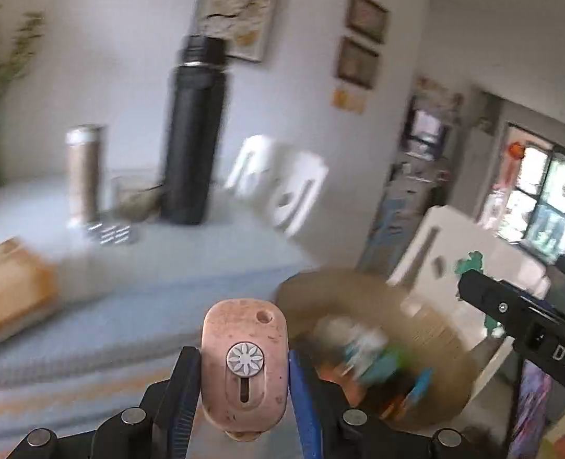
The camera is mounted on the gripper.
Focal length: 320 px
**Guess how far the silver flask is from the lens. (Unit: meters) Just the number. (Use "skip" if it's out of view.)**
0.501

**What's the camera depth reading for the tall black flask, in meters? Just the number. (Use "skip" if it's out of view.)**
0.561

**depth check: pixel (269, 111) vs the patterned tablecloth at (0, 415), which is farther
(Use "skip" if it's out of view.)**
pixel (269, 111)

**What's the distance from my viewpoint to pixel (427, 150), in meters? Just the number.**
4.128

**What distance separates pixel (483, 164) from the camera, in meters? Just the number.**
4.434

